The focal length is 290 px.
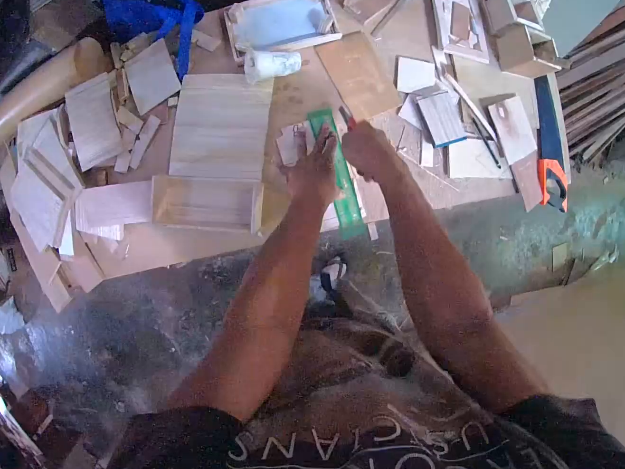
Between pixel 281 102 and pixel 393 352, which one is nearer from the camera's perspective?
pixel 393 352

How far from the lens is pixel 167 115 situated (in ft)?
1.647

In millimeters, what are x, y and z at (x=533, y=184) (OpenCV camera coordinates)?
(546, -128, 568)

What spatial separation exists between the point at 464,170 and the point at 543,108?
0.348 metres

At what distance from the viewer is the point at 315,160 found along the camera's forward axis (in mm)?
480

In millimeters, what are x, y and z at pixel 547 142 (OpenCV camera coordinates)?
(618, -251, 560)

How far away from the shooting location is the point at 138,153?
50.6 centimetres

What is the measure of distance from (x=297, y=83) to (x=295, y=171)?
202 mm

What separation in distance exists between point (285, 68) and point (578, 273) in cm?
259.4

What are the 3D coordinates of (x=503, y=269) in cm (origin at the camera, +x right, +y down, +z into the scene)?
(114.6, 21.4, 147.7)

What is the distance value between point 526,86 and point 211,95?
2.467ft

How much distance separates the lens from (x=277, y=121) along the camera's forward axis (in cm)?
53.6

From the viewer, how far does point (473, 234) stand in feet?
4.661

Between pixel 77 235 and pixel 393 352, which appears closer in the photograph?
pixel 393 352

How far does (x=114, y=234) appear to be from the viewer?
1.739ft

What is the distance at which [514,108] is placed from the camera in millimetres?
526

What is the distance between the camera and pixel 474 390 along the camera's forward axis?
198 millimetres

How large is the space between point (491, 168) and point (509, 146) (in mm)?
76

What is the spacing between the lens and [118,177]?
20.08 inches

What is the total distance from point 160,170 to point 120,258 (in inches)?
8.52
